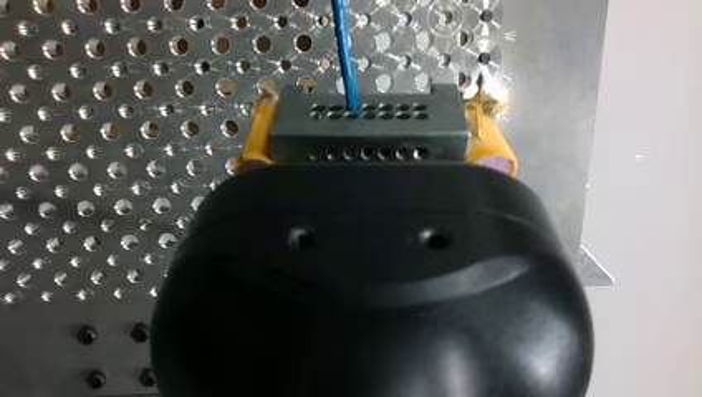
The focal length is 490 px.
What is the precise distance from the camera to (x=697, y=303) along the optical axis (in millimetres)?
330

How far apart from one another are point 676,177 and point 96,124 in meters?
0.33

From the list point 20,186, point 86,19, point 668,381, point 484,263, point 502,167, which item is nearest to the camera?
point 484,263

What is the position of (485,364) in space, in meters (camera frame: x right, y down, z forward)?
(0.019, 0.022, 0.069)

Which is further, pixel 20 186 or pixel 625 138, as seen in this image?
pixel 625 138

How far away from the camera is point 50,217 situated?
26.5 cm

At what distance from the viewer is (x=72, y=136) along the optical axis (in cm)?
25.5

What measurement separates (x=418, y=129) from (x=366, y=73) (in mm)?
143

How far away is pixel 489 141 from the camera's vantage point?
126mm

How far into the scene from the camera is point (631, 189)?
299 millimetres

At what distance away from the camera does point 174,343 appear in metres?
0.08

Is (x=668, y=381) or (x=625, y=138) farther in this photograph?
(x=668, y=381)

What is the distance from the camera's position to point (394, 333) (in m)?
0.07

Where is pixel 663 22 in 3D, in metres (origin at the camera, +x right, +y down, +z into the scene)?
(0.168, -0.097, 0.266)

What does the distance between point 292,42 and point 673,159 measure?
23.1cm

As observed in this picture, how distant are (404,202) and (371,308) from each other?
0.02 m

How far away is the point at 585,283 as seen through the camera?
316 millimetres

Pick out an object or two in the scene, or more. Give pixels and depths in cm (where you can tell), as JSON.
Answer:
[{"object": "dark grey connector", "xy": [365, 138], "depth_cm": 11.7}, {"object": "blue cable", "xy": [343, 45]}]
